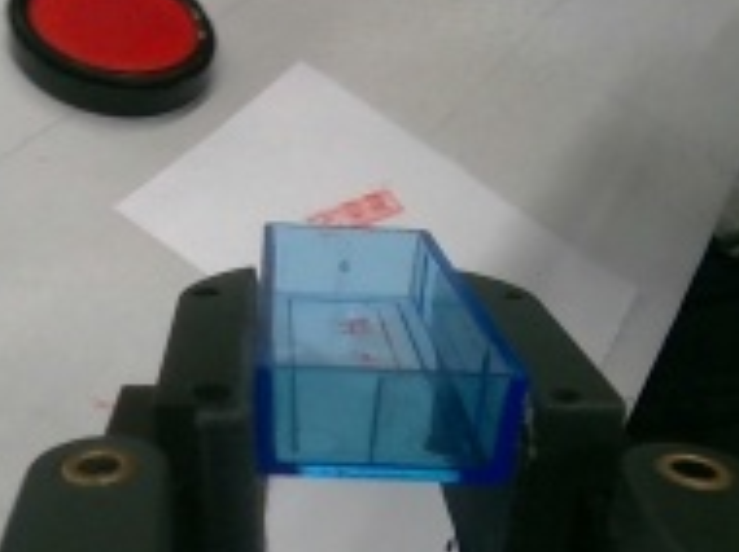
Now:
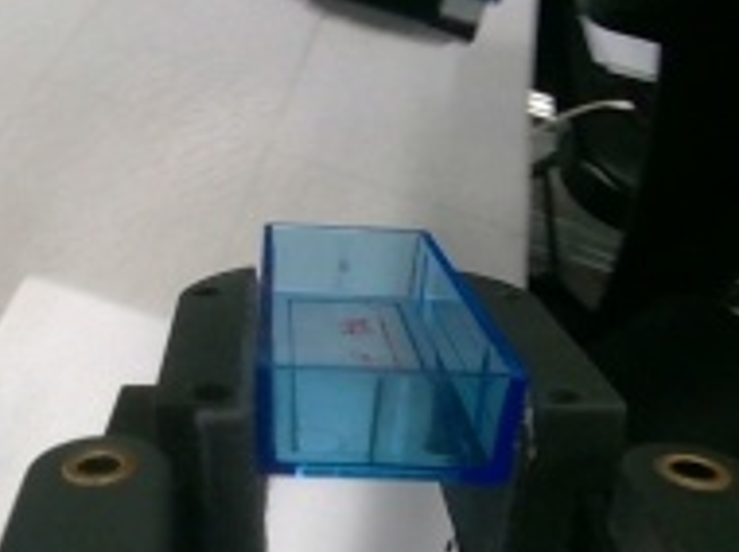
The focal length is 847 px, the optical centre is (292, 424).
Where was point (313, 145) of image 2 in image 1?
[566, 48]
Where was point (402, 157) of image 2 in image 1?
[644, 81]
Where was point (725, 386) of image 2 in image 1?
out of view
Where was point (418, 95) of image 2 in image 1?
[676, 39]
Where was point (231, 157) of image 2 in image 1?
[492, 34]
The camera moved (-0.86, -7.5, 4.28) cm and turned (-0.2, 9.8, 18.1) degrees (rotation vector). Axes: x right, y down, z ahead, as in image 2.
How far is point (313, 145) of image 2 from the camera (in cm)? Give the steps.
Match in image 1: (566, 48)
Lens distortion: small
Without the rotation = (566, 48) rotated by (0.2, -9.8, -18.1) degrees = (290, 12)
Shift in y = 12 - 145 = -133 px
Pixels from centre = 12 - 424 = -412 px
Depth = (focal length * move down - pixels from centre * move ahead) / shift = (847 * (-7.5) - (-412) * 4.28) / (-133) = (-6352.5 - (-1763.36)) / (-133) = -4589.14 / (-133) = 34.5 cm
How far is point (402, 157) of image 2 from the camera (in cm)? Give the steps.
Match in image 1: (644, 81)
Lens distortion: small
Without the rotation = (644, 81) rotated by (0.2, -9.8, -18.1) degrees = (370, 26)
Shift in y = 26 - 157 = -131 px
Pixels from centre = 26 - 424 = -398 px
Depth = (focal length * move down - pixels from centre * move ahead) / shift = (847 * (-7.5) - (-398) * 4.28) / (-131) = (-6352.5 - (-1703.44)) / (-131) = -4649.06 / (-131) = 35.5 cm
